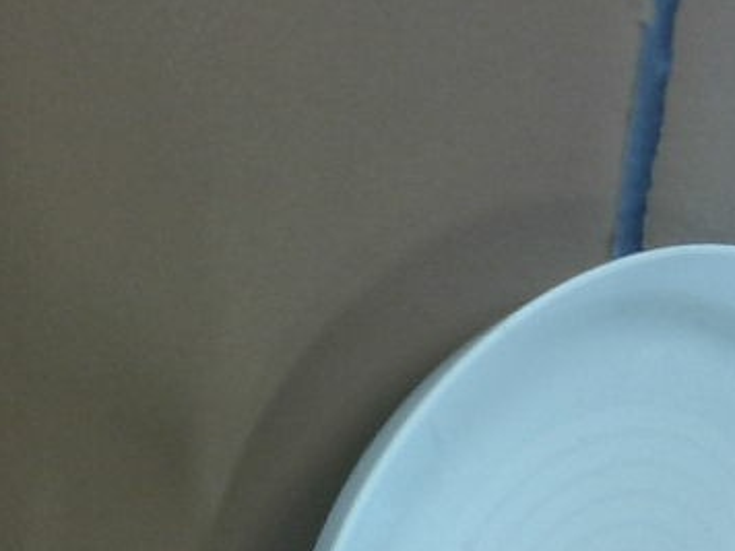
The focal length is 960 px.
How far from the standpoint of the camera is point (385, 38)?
19.1 centimetres

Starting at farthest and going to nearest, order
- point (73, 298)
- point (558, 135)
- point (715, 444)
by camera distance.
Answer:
point (715, 444), point (558, 135), point (73, 298)

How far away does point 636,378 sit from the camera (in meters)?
0.22

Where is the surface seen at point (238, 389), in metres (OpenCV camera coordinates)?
(-0.024, 0.021, 0.178)

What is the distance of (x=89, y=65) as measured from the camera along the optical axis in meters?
0.16

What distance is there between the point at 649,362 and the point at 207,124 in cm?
11.3

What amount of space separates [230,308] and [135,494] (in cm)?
3.8

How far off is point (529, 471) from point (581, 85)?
0.272ft

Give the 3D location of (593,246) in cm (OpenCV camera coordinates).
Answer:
(4.9, -0.6, 21.9)

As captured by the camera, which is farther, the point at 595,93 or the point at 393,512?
the point at 595,93

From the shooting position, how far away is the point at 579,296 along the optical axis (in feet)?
0.64

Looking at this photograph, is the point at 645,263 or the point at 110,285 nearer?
the point at 110,285

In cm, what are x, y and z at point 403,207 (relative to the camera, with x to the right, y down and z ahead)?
(0.7, -1.3, 19.4)

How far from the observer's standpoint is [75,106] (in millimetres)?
162

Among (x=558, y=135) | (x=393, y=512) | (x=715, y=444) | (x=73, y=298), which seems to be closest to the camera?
(x=73, y=298)

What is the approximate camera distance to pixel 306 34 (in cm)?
18.3

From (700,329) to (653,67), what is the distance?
0.195ft

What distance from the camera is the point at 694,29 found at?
9.05 inches

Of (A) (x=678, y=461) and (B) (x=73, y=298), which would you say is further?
(A) (x=678, y=461)

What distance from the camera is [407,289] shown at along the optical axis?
19.5cm

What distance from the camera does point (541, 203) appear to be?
0.692 feet

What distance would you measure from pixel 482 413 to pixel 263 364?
4.9 cm

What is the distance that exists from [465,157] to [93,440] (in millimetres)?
93
